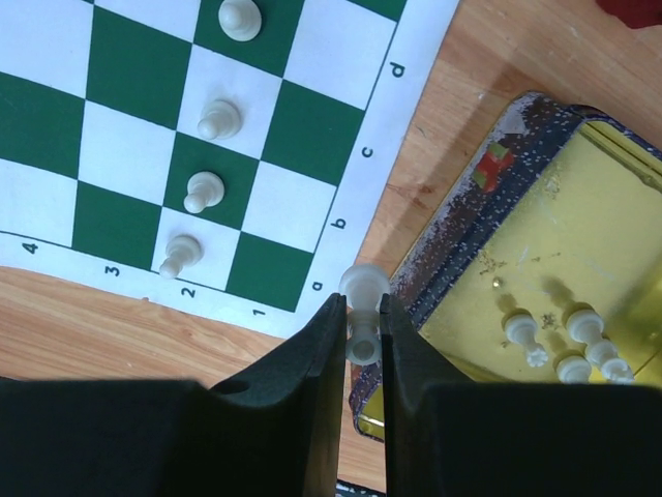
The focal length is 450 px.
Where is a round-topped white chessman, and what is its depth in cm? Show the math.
Location: (239, 20)
Edges: (219, 20), (261, 20)
Apparent span = 261 - 219 = 42 px
Real span ≈ 1.5 cm
Distance = focal length × real span / apparent span = 450 × 1.5 / 42 = 16.1 cm
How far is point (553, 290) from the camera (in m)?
0.241
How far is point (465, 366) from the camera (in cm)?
26.2
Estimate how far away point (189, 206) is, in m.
0.184
